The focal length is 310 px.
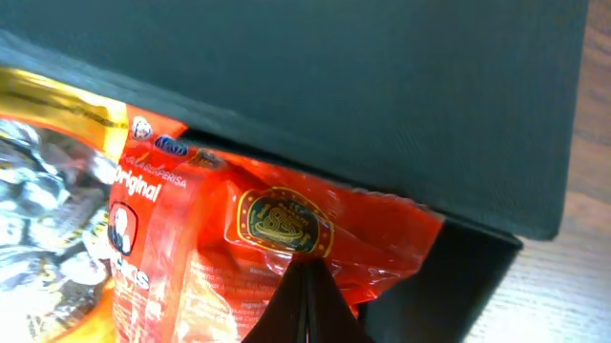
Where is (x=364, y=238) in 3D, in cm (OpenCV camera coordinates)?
(1.9, 2.1, 9.3)

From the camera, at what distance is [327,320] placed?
0.062 m

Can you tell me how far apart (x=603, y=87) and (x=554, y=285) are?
0.353ft

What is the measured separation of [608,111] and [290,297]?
0.564 ft

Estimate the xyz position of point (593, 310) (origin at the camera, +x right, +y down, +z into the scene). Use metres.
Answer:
(0.169, 0.082, 0.179)

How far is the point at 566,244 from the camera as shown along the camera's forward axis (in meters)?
0.164

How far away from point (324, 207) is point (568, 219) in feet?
0.489

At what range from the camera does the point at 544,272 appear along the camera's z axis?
169mm

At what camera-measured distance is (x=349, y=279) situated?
94 millimetres

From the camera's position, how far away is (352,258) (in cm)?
9.3

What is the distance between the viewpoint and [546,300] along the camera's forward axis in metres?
0.175

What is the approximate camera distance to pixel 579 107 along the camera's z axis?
0.142m

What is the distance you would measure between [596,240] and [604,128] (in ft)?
0.205

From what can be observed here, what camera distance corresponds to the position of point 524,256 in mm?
165

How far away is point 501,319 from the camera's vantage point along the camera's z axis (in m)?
0.178

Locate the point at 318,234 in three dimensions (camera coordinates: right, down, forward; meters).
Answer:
(0.005, 0.019, 0.091)
